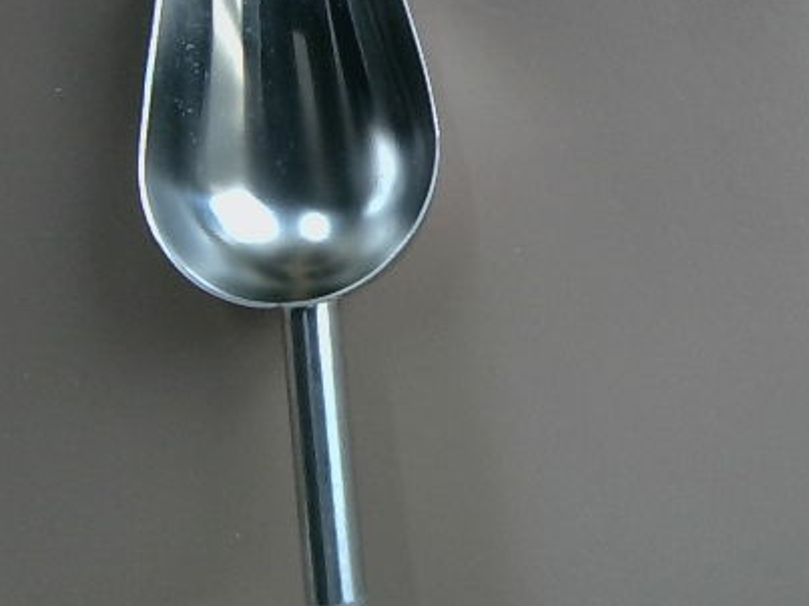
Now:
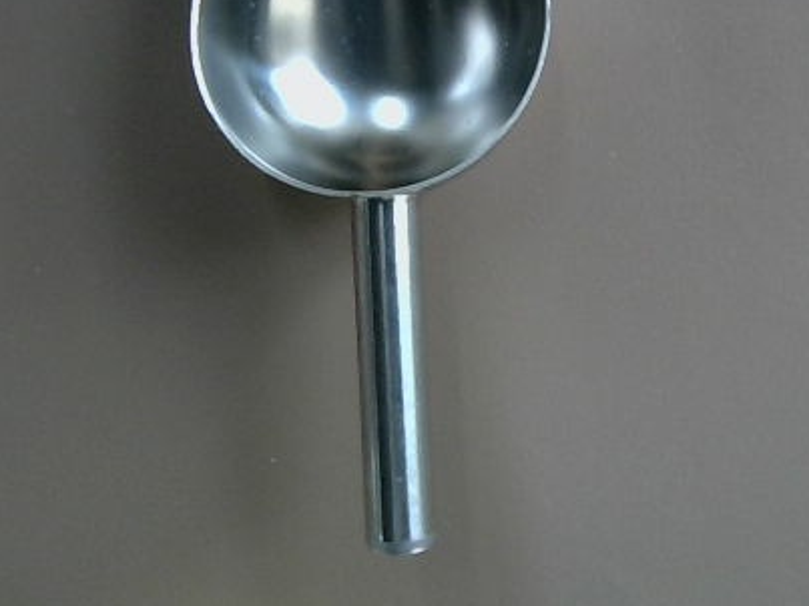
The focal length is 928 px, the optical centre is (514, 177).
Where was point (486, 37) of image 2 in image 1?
[393, 156]
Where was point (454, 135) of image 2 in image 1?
[368, 245]
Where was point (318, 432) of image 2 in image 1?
[275, 509]
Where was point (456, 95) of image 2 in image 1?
[370, 208]
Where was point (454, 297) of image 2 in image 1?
[387, 383]
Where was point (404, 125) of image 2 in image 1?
[327, 237]
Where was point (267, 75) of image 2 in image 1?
[208, 202]
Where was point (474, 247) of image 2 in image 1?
[402, 338]
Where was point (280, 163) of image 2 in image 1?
[218, 280]
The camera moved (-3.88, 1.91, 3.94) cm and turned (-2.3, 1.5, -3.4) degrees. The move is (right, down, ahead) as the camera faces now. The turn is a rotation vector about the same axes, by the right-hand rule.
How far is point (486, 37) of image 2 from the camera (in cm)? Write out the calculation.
In image 1: (393, 156)
Lens distortion: small
Without the rotation = (393, 156) rotated by (2.3, -1.5, 3.4) degrees = (371, 111)
Parallax in x = 371 − 486 = -115 px
Pixels from centre = 371 − 514 = -143 px
Depth = (focal length × move right − pixels from centre × move ahead) ÷ parallax = (928 × (-3.88) − (-143) × 3.94) ÷ (-115) = (-3600.64 − (-563.42)) ÷ (-115) = -3037.22 ÷ (-115) = 26.4 cm
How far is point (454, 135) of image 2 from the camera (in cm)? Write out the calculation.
In image 1: (368, 245)
Lens distortion: small
Without the rotation = (368, 245) rotated by (2.3, -1.5, 3.4) degrees = (341, 198)
Parallax in x = 341 − 454 = -113 px
Pixels from centre = 341 − 514 = -173 px
Depth = (focal length × move right − pixels from centre × move ahead) ÷ parallax = (928 × (-3.88) − (-173) × 3.94) ÷ (-113) = (-3600.64 − (-681.62)) ÷ (-113) = -2919.02 ÷ (-113) = 25.8 cm
